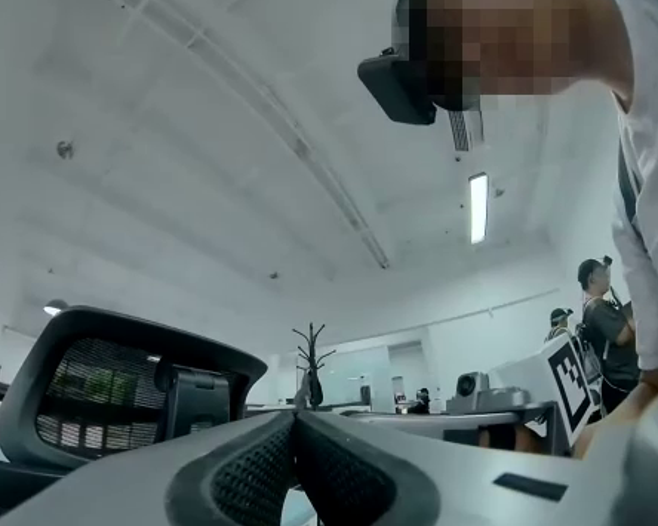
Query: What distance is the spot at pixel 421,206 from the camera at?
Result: 437 cm
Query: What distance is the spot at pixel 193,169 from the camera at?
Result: 337 cm
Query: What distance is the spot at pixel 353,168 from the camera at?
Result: 367 cm
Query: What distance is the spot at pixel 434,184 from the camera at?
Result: 394 cm
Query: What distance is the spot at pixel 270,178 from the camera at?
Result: 379 cm
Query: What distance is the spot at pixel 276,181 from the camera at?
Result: 384 cm
